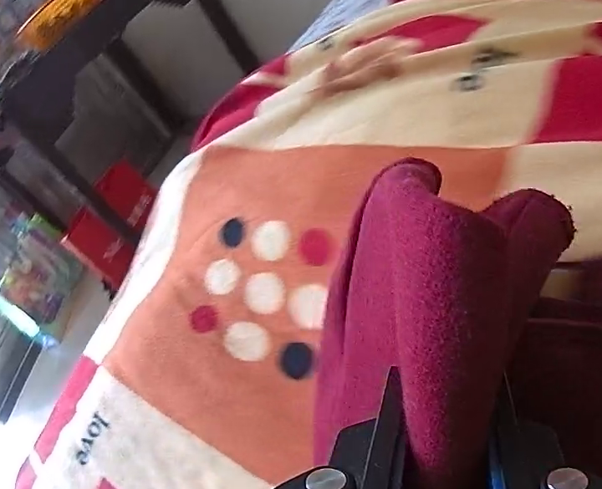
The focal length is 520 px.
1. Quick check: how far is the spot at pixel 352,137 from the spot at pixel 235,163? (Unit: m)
Approx. 0.146 m
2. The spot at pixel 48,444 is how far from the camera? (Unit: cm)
Approx. 45.7 cm
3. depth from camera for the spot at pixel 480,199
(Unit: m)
Approx. 0.281 m
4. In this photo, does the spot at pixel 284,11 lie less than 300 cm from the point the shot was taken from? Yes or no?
Yes
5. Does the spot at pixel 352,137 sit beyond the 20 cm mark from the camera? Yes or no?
Yes
